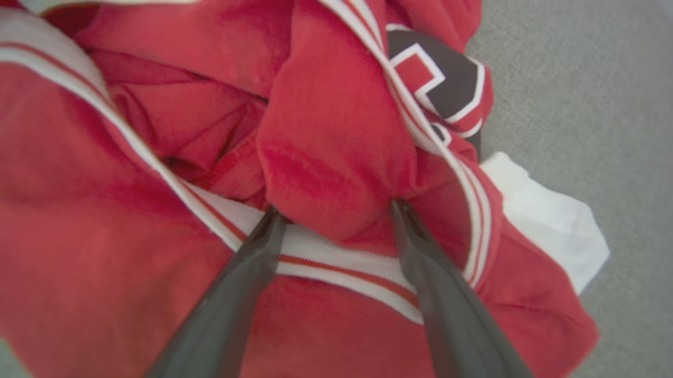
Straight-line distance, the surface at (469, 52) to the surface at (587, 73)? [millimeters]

69 mm

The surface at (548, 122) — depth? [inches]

4.7 in

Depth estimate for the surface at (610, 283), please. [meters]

0.123 m

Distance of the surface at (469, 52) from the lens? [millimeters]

114 mm

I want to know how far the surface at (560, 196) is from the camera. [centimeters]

11.8 cm

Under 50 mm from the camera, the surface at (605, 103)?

No

